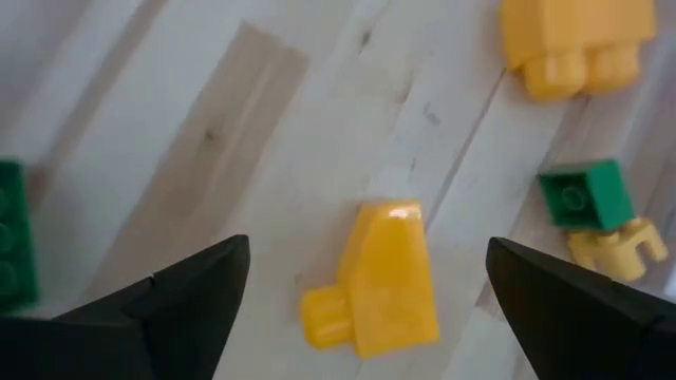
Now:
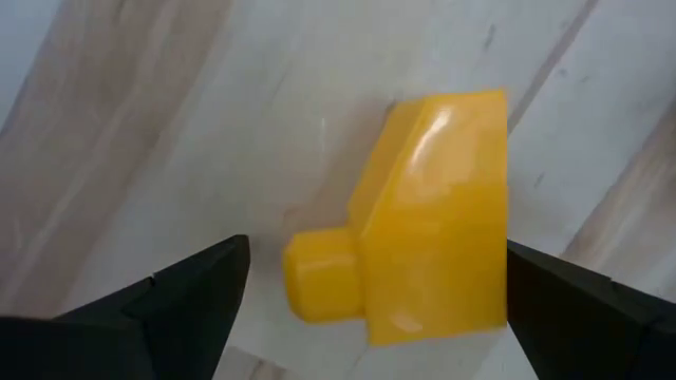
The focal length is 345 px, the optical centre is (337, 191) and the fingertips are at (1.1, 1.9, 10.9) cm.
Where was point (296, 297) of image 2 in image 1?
[310, 332]
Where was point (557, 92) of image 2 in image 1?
[459, 190]
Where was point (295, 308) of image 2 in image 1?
[309, 340]
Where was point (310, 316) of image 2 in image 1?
[319, 343]
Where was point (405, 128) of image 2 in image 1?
[368, 220]
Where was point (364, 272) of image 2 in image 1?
[351, 313]
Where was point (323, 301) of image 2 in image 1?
[327, 333]
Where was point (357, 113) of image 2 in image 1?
[340, 210]
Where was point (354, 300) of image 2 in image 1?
[346, 330]
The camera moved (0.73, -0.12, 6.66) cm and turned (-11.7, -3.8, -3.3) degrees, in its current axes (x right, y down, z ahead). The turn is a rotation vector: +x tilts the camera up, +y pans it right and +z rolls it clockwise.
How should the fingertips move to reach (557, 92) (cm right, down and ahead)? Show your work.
Match in image 1: (459, 190)
Lens distortion: small
Corrected for the turn = (459, 190) rotated by (11.7, 3.8, 3.3) degrees = (490, 126)
Shift in x = 490 − 557 = -67 px
Pixels from centre = 490 − 337 = 153 px
Depth = (focal length × move right − pixels from centre × move ahead) / shift = (345 × 0.73 − 153 × 6.66) / (-67) = (251.85 − 1018.98) / (-67) = -767.13 / (-67) = 11.4 cm
Right of the camera = (x − centre x) × depth / focal length = (557 − 337) × 11.4 / 345 = 7.3 cm
Down from the camera = (y − centre y) × depth / focal length = (92 − 191) × 11.4 / 345 = -3.3 cm
From the fingertips = (right, down, depth) − fingertips = (7.3, -3.3, 11.4) − (1.1, 1.9, 10.9) = (6.2, -5.2, 0.5) cm
Between the fingers? no
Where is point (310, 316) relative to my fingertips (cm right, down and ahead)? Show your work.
Match in image 1: (319, 343)
Lens distortion: small
Corrected for the turn = (319, 343) rotated by (11.7, 3.8, 3.3) degrees = (336, 264)
Shift in y = 264 − 316 = -52 px
Pixels from centre = 264 − 191 = 73 px
Depth = (focal length × move down − pixels from centre × move ahead) / shift = (345 × (-0.12) − 73 × 6.66) / (-52) = (-41.4 − 486.18) / (-52) = -527.58 / (-52) = 10.1 cm
Right of the camera = (x − centre x) × depth / focal length = (310 − 337) × 10.1 / 345 = -0.8 cm
Down from the camera = (y − centre y) × depth / focal length = (316 − 191) × 10.1 / 345 = 3.7 cm
From the fingertips = (right, down, depth) − fingertips = (-0.8, 3.7, 10.1) − (1.1, 1.9, 10.9) = (-1.9, 1.8, -0.8) cm
Between the fingers? maybe
